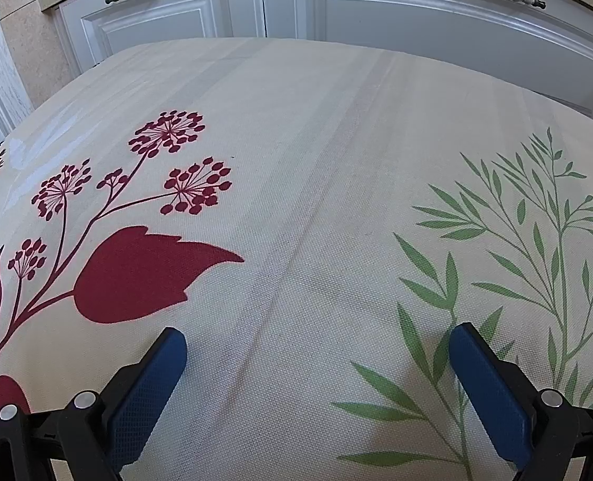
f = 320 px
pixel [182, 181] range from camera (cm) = 16.4
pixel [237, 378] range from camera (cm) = 10.3
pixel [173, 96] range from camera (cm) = 23.1
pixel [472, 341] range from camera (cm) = 8.8
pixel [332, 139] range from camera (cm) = 17.7
